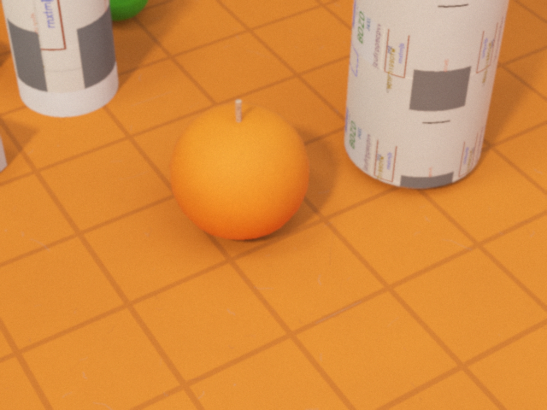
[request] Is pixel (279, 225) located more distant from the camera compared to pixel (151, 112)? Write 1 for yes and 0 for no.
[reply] 0
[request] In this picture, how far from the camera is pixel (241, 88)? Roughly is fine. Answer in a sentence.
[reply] The estimated depth of pixel (241, 88) from the camera is 554 mm.
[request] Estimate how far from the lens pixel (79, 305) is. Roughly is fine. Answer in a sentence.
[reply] Pixel (79, 305) is at a depth of 444 mm.
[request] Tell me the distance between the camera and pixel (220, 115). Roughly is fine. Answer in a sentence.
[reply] From where the picture was taken, pixel (220, 115) is about 449 mm away.
